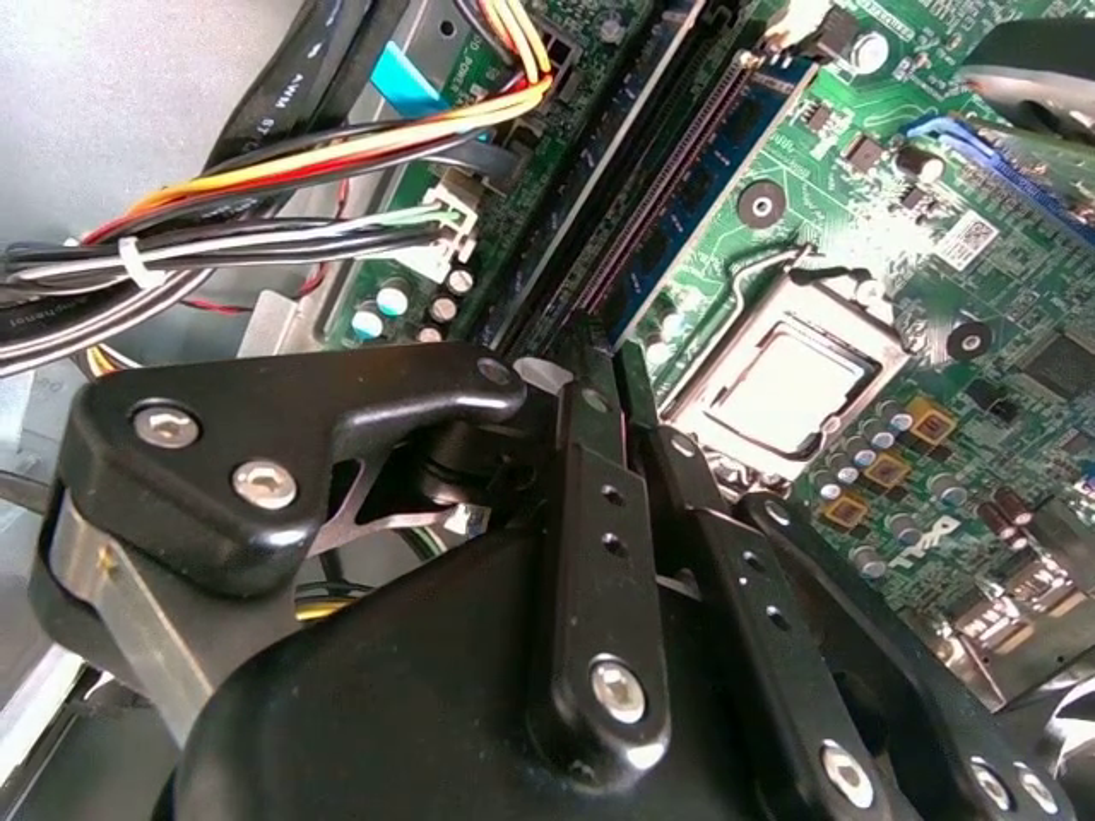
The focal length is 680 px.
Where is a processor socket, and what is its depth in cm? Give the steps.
Location: (793, 375)
Edges: (722, 452), (854, 305)
Span in the image = sqrt((854 - 722)**2 + (452 - 305)**2) = 198 px
Physical span ~ 5.5 cm
Depth = focal length * physical span / span in the image = 680 * 5.5 / 198 = 18.9 cm
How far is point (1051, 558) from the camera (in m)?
0.23
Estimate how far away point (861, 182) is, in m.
0.16
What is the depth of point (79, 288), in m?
0.12
